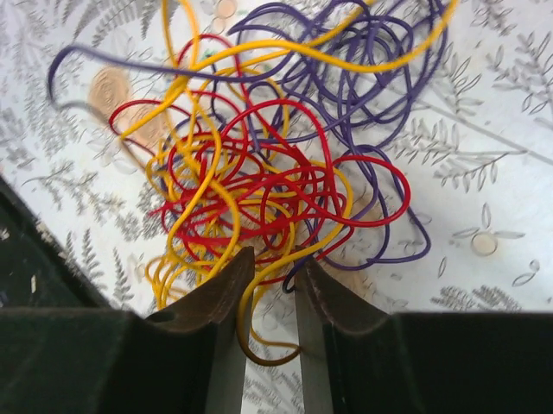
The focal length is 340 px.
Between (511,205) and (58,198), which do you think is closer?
(511,205)

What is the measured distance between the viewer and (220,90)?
7.29 inches

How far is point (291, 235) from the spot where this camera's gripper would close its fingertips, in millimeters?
12

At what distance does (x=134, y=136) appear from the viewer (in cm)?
21.3

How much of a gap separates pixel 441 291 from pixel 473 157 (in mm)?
57

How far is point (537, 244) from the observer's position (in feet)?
0.42

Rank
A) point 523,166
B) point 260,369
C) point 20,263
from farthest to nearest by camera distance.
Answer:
point 20,263 → point 260,369 → point 523,166

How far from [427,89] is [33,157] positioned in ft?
0.91

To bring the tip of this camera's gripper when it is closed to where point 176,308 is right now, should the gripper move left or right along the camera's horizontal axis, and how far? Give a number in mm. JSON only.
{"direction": "left", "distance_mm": 22}

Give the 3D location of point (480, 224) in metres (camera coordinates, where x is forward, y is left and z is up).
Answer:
(0.136, -0.082, -0.006)

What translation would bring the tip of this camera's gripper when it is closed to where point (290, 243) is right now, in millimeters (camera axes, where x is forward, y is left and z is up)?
(6, -8, 4)

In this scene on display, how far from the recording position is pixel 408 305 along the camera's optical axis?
14.8 centimetres

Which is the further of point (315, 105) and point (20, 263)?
point (20, 263)

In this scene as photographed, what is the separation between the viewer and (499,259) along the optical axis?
133 mm

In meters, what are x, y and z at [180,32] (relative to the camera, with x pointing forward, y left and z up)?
(0.196, 0.056, 0.104)

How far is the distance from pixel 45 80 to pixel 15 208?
4.51 inches

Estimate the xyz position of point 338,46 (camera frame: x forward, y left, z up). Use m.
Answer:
(0.158, -0.029, 0.077)

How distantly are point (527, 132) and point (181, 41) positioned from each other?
0.590 ft

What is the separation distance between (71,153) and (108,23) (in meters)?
0.09

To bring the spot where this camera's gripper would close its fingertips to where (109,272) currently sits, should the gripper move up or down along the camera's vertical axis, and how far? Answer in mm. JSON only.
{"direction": "down", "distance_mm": 22}

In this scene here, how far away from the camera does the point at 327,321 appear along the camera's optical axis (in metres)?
0.07

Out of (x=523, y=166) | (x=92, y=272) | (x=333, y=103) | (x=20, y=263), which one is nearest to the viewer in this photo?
(x=523, y=166)

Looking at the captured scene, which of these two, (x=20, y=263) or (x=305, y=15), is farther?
(x=20, y=263)

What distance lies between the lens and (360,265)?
0.16 metres

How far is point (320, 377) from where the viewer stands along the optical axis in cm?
6.9

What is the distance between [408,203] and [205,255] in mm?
104

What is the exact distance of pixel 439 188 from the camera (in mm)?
142
